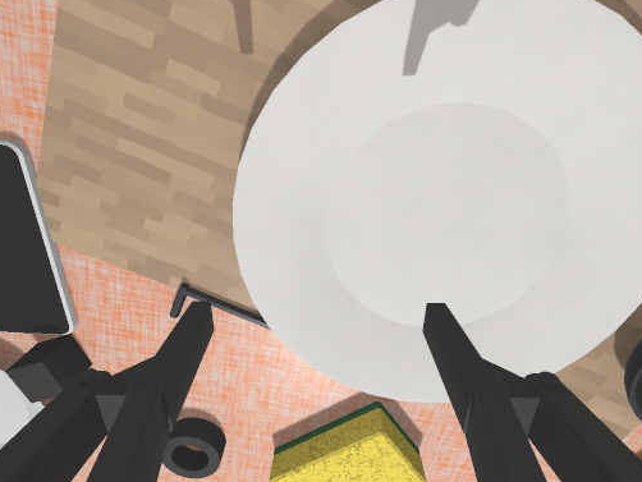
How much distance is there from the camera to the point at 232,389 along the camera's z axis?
30.7cm

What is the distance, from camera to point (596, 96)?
0.644 feet

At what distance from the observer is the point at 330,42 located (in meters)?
0.184

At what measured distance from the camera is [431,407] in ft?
1.008

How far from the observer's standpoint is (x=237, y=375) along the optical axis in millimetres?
301

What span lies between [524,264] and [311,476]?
9.10 inches

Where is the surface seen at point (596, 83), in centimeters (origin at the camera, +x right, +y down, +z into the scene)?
(14.3, -8.2, 19.3)

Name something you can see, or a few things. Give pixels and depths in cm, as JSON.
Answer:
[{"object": "hex key", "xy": [216, 303], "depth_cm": 26.4}, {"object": "phone", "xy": [24, 252], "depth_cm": 25.4}, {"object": "sponge", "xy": [351, 453], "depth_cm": 28.7}, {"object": "plate", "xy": [450, 187], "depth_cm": 22.7}, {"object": "cube", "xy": [49, 367], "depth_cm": 26.6}]

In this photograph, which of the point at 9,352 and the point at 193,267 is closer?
the point at 193,267

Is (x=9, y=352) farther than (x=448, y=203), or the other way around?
(x=9, y=352)

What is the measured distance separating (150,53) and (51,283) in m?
0.175

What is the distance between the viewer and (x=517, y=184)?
0.225 m

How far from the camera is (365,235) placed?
241 millimetres

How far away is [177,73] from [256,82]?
45 millimetres

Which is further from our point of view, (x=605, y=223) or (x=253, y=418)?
(x=253, y=418)

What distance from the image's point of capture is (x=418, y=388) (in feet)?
0.897

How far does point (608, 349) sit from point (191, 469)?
348 mm

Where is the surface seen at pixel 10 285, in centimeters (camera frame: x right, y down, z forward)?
(-22.3, 3.2, 26.5)
